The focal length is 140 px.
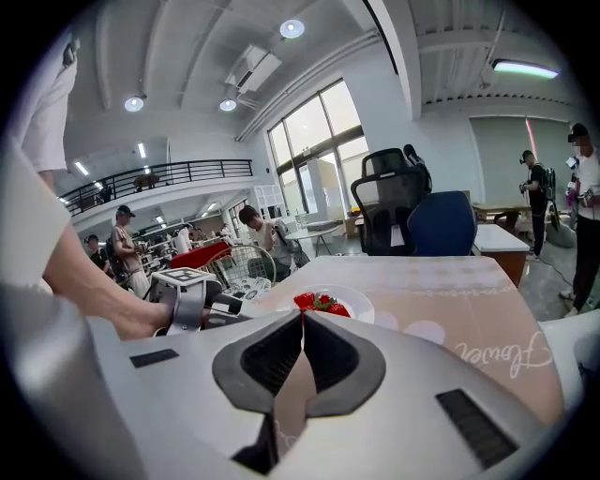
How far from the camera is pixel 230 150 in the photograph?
4768 millimetres

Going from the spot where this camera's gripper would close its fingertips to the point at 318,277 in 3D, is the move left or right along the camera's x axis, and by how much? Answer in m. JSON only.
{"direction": "right", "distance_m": 0.055}

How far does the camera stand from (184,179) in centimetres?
379.7

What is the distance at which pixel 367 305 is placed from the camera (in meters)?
0.185

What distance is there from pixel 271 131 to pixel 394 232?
6055 millimetres

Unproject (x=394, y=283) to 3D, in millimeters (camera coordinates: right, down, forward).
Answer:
(222, 106, 302)

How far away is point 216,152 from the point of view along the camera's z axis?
4.404 m

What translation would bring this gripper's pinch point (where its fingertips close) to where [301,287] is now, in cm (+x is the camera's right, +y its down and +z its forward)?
(0.2, 8.7, 30.2)

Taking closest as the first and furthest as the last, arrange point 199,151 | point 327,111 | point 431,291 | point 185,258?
point 431,291 → point 185,258 → point 327,111 → point 199,151

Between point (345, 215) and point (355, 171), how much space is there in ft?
4.223

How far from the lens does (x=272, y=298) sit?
382 millimetres

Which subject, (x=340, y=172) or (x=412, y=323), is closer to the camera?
(x=412, y=323)

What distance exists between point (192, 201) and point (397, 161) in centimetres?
623.6

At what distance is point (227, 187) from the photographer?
4722mm

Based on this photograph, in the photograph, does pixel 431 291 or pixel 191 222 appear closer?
pixel 431 291

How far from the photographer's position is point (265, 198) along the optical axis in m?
4.111

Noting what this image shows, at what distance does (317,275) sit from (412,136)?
3.684 metres

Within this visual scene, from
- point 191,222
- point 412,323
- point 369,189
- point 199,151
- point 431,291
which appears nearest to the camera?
point 412,323

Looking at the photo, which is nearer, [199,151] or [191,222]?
[199,151]

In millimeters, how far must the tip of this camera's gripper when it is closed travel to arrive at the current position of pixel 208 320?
102

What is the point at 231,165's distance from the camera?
15.906 ft

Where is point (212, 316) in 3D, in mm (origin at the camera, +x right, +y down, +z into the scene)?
(-98, 83, 127)

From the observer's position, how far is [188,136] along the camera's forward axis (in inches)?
144.54

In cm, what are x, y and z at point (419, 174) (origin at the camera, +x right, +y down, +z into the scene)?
(75.2, -42.4, 71.4)

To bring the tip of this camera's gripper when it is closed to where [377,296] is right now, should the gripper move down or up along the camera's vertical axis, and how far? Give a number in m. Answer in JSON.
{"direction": "down", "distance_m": 0.073}

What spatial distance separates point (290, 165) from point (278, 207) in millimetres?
1706

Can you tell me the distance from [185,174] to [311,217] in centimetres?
464.6
